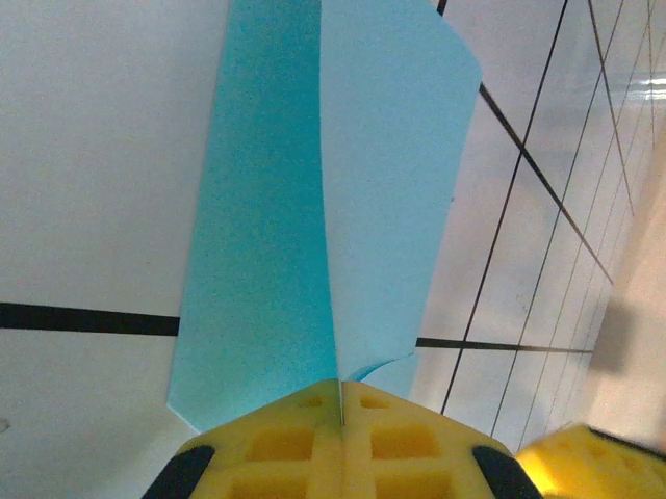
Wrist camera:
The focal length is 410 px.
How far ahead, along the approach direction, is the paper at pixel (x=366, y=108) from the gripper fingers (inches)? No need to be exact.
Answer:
2in
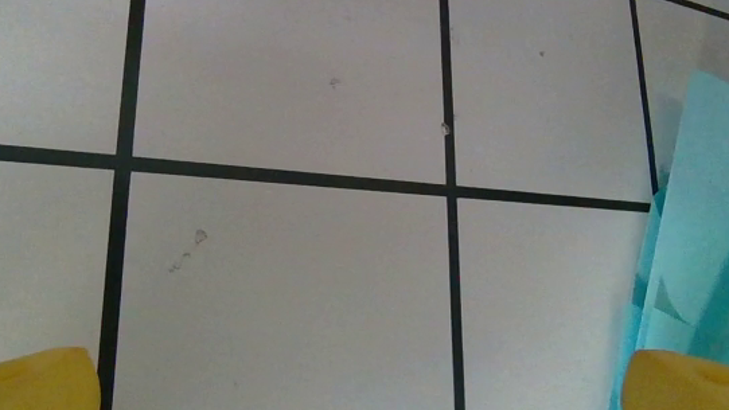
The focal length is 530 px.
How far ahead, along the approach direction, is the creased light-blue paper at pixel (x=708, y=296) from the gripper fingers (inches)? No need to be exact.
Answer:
4in
